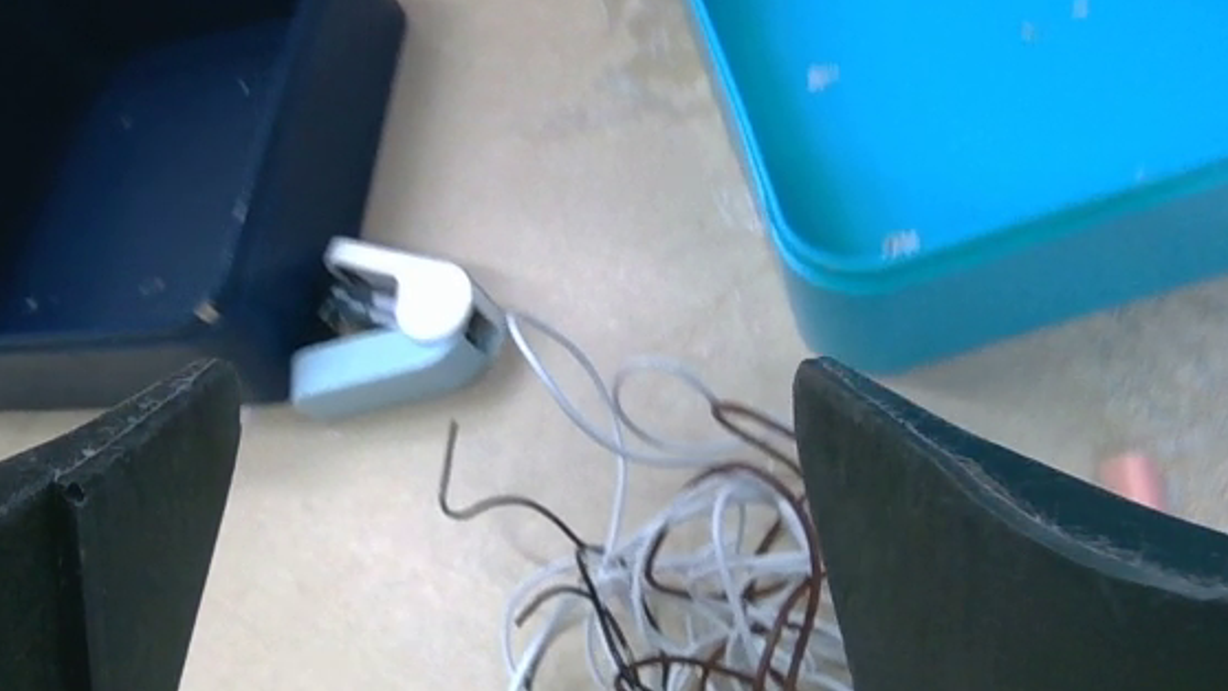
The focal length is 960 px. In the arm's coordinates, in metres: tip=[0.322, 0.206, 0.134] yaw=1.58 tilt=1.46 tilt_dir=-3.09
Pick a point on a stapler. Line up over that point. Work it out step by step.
Stapler: at (419, 320)
Spot straight below the gripper: (700, 577)
Gap right in the picture ≈ -0.071 m
Gap up in the picture ≈ 0.077 m
Picture right, in the arm's axes = (cos(yaw), sin(yaw)) = (cos(1.58), sin(1.58)) = (-0.009, 1.000)
Picture up, in the arm's axes = (-sin(yaw), cos(yaw)) = (-1.000, -0.009)
Move = gap right × picture right + gap up × picture up = -0.071 × (-0.009, 1.000) + 0.077 × (-1.000, -0.009) = (-0.076, -0.072) m
Goal = tip + move = (0.322, 0.206) + (-0.076, -0.072) = (0.246, 0.134) m
Length of the move = √((-0.076)² + (-0.072)²) = 0.105 m
Lined up before moving (within 0.02 m)? 0.105 ≥ 0.02, so no
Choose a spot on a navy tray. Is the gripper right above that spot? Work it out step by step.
Navy tray: at (133, 181)
Spot straight below the gripper: (700, 577)
Gap right in the picture ≈ -0.225 m
Gap up in the picture ≈ 0.188 m
Picture right, in the arm's axes = (cos(yaw), sin(yaw)) = (cos(1.58), sin(1.58)) = (-0.009, 1.000)
Picture up, in the arm's axes = (-sin(yaw), cos(yaw)) = (-1.000, -0.009)
Move = gap right × picture right + gap up × picture up = -0.225 × (-0.009, 1.000) + 0.188 × (-1.000, -0.009) = (-0.186, -0.227) m
Goal = tip + move = (0.322, 0.206) + (-0.186, -0.227) = (0.136, -0.021) m
Length of the move = √((-0.186)² + (-0.227)²) = 0.293 m
Lined up (within 0.02 m)? 0.293 ≥ 0.02, so no
